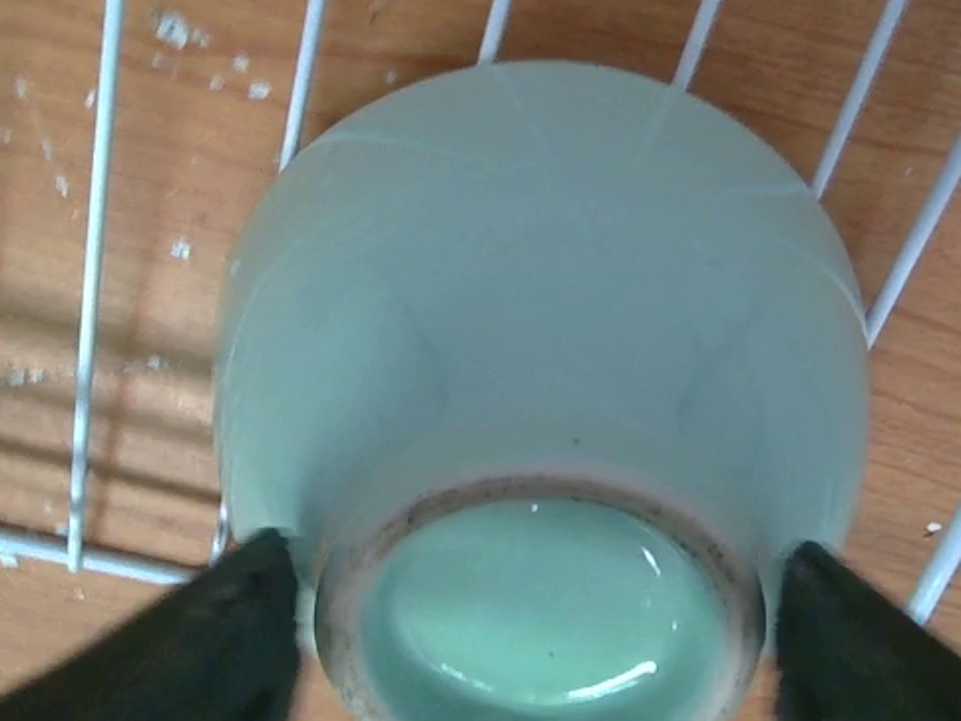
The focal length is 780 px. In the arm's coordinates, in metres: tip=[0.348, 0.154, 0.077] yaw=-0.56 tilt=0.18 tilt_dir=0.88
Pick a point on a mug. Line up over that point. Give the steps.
Mug: pixel (542, 355)
Where the gripper would land: (546, 566)
Error right in the picture ~ 0.000 m
Error up in the picture ~ 0.026 m
Picture right, in the arm's axes = (cos(yaw), sin(yaw)) = (cos(-0.56), sin(-0.56)) = (0.847, -0.531)
Picture up, in the arm's axes = (-sin(yaw), cos(yaw)) = (0.531, 0.847)
Move = error right * picture right + error up * picture up = 0.000 * (0.847, -0.531) + 0.026 * (0.531, 0.847) = (0.014, 0.022) m
New position = tip + move = (0.348, 0.154) + (0.014, 0.022) = (0.362, 0.176) m
Length of the move = sqrt(0.014**2 + 0.022**2) = 0.026 m
Lined up before moving (within 0.02 m)? 0.026 >= 0.02, so no
